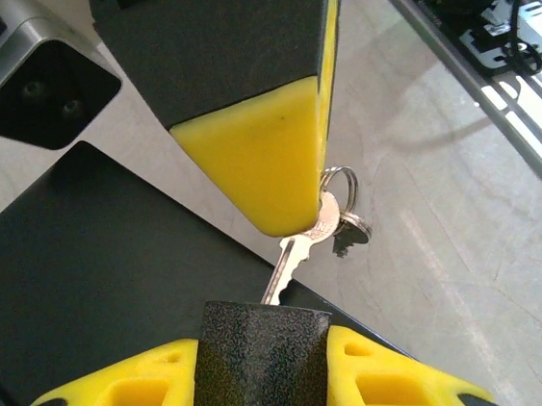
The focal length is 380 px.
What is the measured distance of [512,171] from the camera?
1.037 ft

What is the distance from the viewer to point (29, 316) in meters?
0.104

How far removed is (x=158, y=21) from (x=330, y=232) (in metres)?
0.069

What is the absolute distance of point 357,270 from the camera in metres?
0.285

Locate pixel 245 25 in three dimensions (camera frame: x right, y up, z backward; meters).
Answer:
(-0.006, 0.038, -0.082)

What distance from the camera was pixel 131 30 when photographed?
0.288ft

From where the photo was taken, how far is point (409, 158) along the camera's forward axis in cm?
33.0

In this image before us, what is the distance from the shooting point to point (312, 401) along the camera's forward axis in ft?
0.261

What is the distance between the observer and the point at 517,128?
336 millimetres

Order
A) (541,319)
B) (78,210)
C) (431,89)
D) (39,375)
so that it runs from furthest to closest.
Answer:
1. (431,89)
2. (541,319)
3. (78,210)
4. (39,375)

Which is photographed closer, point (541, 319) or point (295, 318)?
point (295, 318)

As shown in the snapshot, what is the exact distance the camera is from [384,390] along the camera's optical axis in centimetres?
7.1

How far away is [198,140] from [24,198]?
82 mm

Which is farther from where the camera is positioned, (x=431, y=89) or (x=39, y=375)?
(x=431, y=89)

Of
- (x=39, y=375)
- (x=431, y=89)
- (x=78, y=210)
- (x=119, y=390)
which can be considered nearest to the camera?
(x=119, y=390)

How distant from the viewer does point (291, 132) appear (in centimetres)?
8.3

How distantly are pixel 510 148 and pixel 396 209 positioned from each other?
117mm

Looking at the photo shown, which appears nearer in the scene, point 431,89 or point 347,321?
point 347,321

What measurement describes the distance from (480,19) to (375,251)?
0.903ft

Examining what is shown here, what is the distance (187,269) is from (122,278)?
19 millimetres

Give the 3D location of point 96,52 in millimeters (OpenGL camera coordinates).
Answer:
(-64, 55, -136)

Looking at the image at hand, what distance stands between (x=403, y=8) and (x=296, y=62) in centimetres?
41.4

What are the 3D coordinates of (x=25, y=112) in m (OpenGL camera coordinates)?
(-0.084, 0.031, -0.126)
